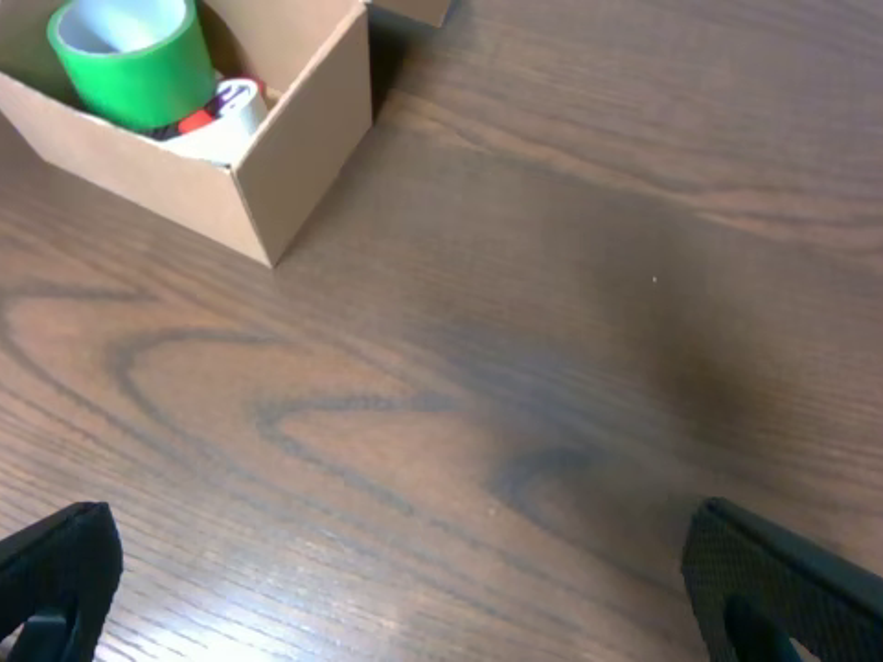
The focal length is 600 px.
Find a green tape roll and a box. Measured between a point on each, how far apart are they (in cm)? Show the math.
Green tape roll: pixel (151, 56), depth ≈ 34.0 cm
Box: pixel (289, 43), depth ≈ 40.8 cm
Offset across the image ≈ 7.8 cm
Depth offset = 40.8 − 34.0 = 6.8 cm
Straight-line distance = √(offset across the image² + depth offset²) = √(7.8² + 6.8²) = 10.3 cm
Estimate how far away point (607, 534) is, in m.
0.31
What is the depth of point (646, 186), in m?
0.40
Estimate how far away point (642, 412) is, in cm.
34.0
